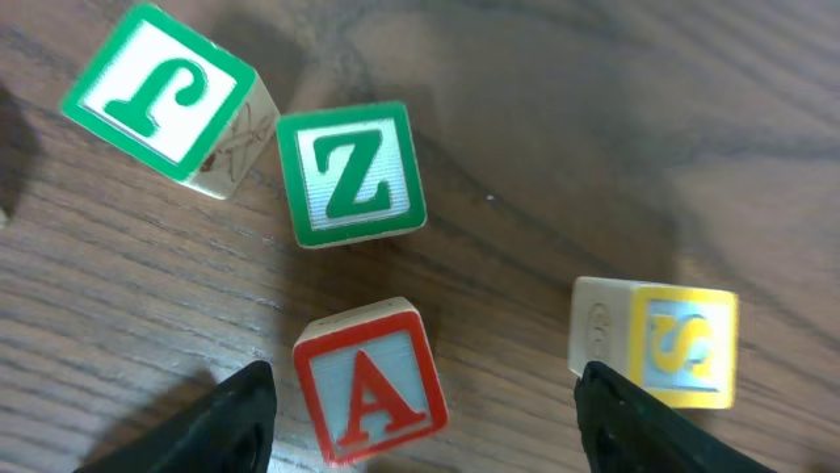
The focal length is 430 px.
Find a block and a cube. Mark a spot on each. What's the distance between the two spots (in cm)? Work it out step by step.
Block: pixel (167, 97), depth ≈ 9.0 cm
Cube: pixel (658, 329), depth ≈ 10.5 cm
Offset across the image ≈ 12.4 cm
Depth offset = 10.5 - 9.0 = 1.5 cm
Straight-line distance = √(offset across the image² + depth offset²) = √(12.4² + 1.5²) = 12.5 cm
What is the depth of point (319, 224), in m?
0.09
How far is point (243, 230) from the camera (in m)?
0.12
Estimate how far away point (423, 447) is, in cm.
12.5
